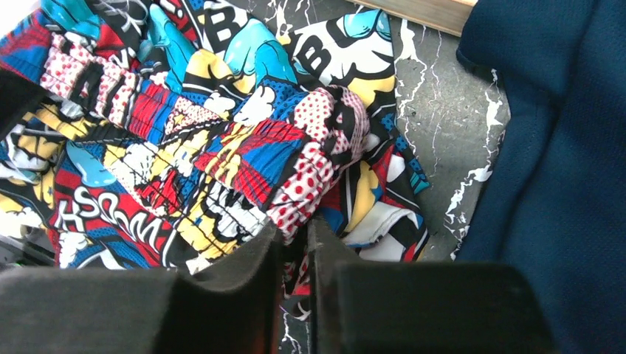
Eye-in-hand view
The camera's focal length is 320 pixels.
Question: is the spot at pixel (x=565, y=176) closer than 29 centimetres to the camera
Answer: yes

Question: Not the pixel distance, the real one: how far is the spot at pixel (x=510, y=125) from the spot at pixel (x=266, y=169)? Say it as you would aloud.
Answer: fifteen centimetres

Question: What is the depth value of the spot at pixel (x=510, y=125)? Say it as you would aloud.
Answer: nineteen centimetres

Question: Now find how far the spot at pixel (x=585, y=296) is from the spot at pixel (x=508, y=28). Say it as you would aloud.
Answer: thirteen centimetres

Question: How much distance separates the camera from the spot at pixel (x=586, y=302)? Say it as you would aloud.
Answer: fourteen centimetres

